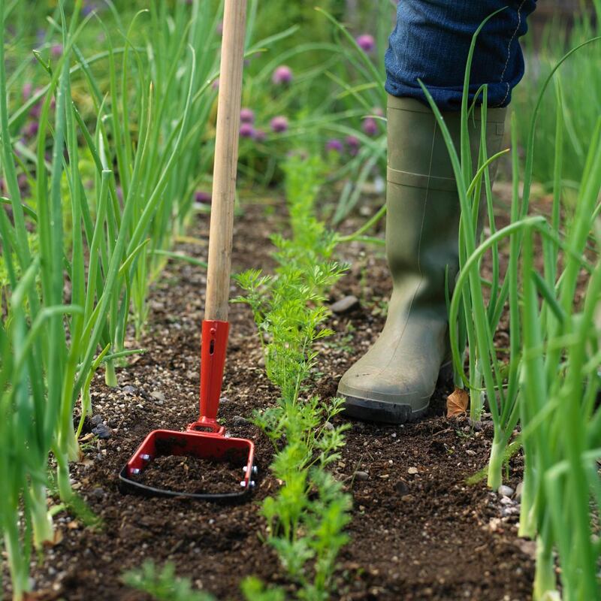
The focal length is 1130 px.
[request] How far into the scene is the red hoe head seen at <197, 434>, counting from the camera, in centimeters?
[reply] 117.1 centimeters
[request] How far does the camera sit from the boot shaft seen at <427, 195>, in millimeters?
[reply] 1352 millimeters
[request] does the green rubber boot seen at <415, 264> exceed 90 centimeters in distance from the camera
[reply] yes
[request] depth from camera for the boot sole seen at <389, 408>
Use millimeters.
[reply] 1286 millimeters
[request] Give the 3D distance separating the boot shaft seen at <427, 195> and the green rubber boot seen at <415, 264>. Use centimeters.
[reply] 9.0 centimeters
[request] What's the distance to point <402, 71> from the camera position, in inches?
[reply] 51.6 inches
